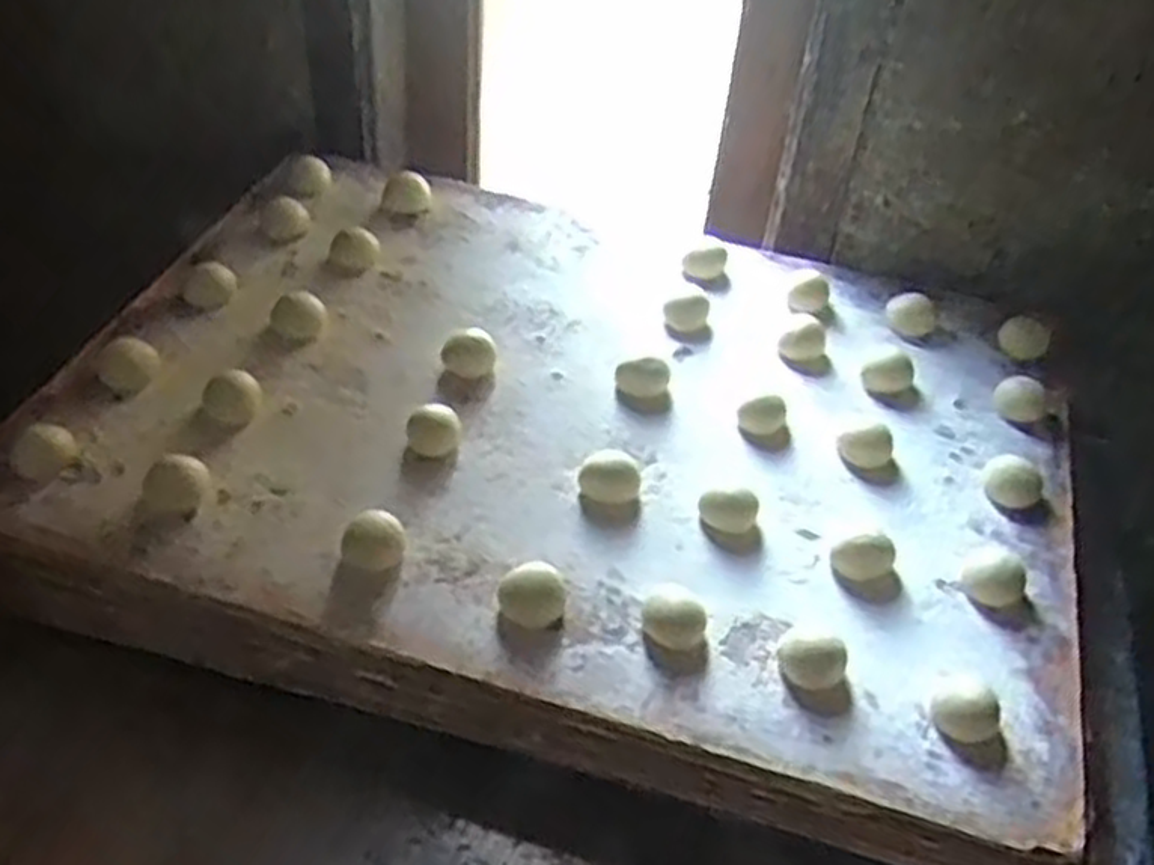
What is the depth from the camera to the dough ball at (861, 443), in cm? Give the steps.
Edge pixels: (836, 446), (893, 446)
Actual span across the view ≈ 3.4 cm
Span in the image = 893 - 836 = 57 px
Focal length ≈ 1070 px
Depth = focal length × actual span / span in the image = 1070 × 3.4 / 57 = 63.8 cm
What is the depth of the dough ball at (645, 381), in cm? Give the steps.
Edge pixels: (645, 356), (645, 413)
Actual span across the view ≈ 3.6 cm
Span in the image = 413 - 356 = 57 px
Depth = focal length × actual span / span in the image = 1070 × 3.6 / 57 = 67.6 cm
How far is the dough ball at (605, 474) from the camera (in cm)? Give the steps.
Edge pixels: (576, 477), (641, 477)
Actual span across the view ≈ 3.6 cm
Span in the image = 641 - 576 = 65 px
Depth = focal length × actual span / span in the image = 1070 × 3.6 / 65 = 59.3 cm
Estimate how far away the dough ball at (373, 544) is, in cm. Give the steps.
Edge pixels: (340, 542), (406, 542)
Actual span across the view ≈ 3.4 cm
Span in the image = 406 - 340 = 66 px
Depth = focal length × actual span / span in the image = 1070 × 3.4 / 66 = 55.1 cm
